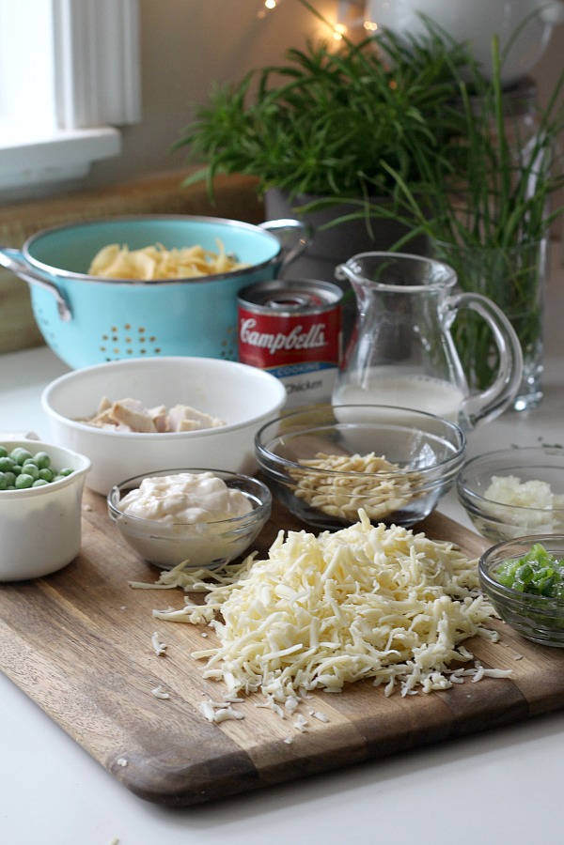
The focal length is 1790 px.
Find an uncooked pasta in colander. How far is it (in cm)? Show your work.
Pixel: (160, 263)
Opposite edges: (90, 265), (246, 265)
Size in pixels = 246 - 90 = 156 px
Physical size ≈ 12.3 cm
Distance from the camera = focal length × physical size / size in pixels = 1790 × 12.3 / 156 = 141.1 cm
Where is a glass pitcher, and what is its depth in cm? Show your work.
Pixel: (419, 341)
Opposite edges: (338, 266), (498, 414)
Size in pixels = √((498 - 338)² + (414 - 266)²) = 218 px
Physical size ≈ 15.7 cm
Distance from the camera = focal length × physical size / size in pixels = 1790 × 15.7 / 218 = 128.9 cm
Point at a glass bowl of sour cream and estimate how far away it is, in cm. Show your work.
Pixel: (190, 515)
Opposite edges: (109, 515), (269, 515)
Size in pixels = 269 - 109 = 160 px
Physical size ≈ 10.1 cm
Distance from the camera = focal length × physical size / size in pixels = 1790 × 10.1 / 160 = 113.0 cm
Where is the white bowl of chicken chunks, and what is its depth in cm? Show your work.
Pixel: (162, 415)
Opposite edges: (49, 421), (282, 406)
Size in pixels = √((282 - 49)² + (421 - 406)²) = 233 px
Physical size ≈ 16.5 cm
Distance from the camera = focal length × physical size / size in pixels = 1790 × 16.5 / 233 = 126.8 cm
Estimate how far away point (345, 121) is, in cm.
142.5
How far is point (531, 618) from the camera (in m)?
1.039
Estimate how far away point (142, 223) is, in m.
1.525
